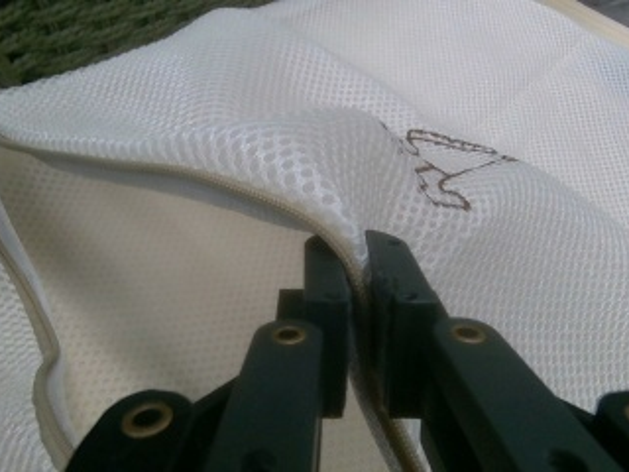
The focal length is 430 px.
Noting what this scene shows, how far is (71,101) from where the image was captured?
0.586 ft

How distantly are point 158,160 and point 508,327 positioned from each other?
0.551ft

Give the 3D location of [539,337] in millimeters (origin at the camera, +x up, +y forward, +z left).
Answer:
(-47, 197, -104)

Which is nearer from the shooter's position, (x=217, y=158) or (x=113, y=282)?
(x=217, y=158)

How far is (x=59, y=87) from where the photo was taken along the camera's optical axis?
0.182 metres

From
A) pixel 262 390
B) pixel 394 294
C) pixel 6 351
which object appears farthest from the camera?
pixel 6 351

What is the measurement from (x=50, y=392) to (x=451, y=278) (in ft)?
0.577

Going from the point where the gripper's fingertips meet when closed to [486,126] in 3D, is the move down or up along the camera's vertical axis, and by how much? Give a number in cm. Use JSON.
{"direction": "up", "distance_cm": 7.8}

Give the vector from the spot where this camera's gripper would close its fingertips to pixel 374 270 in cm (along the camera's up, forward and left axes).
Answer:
(-0.1, -2.2, -0.4)

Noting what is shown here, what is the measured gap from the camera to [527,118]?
0.940ft

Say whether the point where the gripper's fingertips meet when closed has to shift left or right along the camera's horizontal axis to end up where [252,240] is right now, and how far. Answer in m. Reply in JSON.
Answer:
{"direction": "left", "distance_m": 0.039}

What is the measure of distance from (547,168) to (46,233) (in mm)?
278

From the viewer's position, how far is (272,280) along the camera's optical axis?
0.199 m

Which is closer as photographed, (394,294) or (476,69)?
(394,294)

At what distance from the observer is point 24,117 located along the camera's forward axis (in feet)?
0.548

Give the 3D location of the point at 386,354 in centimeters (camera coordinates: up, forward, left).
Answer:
(-2.2, 7.9, -1.3)

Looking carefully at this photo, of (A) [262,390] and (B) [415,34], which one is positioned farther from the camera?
(B) [415,34]

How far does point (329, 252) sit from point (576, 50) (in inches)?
13.55

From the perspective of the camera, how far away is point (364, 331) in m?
0.088

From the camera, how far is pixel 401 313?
7.7cm

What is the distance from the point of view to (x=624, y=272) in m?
0.216

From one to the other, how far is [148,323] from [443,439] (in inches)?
5.91

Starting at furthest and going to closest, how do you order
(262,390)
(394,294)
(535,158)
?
(535,158), (394,294), (262,390)

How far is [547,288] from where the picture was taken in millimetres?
208

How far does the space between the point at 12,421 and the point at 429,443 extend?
164 millimetres

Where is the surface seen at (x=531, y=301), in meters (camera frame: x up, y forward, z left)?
(-0.032, 0.205, -0.104)

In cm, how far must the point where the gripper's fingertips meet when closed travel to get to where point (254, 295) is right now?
9.2
